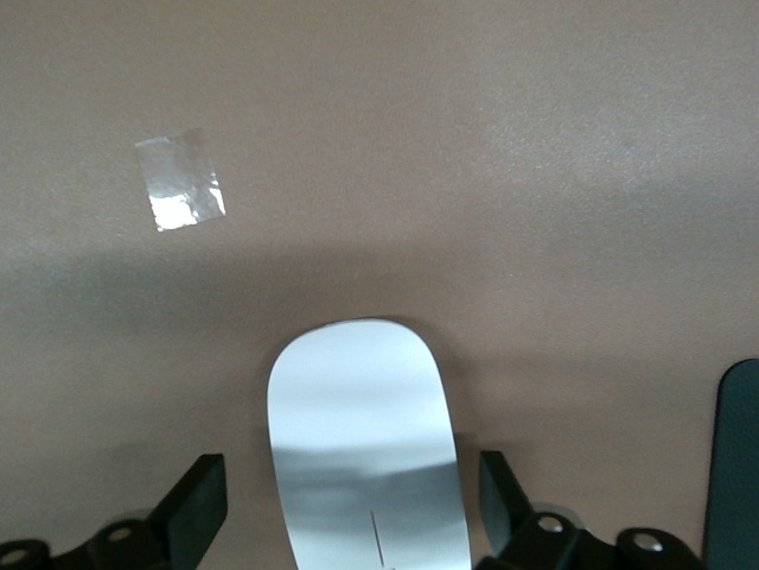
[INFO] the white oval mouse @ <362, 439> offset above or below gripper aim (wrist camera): up by 15mm
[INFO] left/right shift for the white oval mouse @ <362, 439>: right by 4mm
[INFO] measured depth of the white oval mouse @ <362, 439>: 148mm
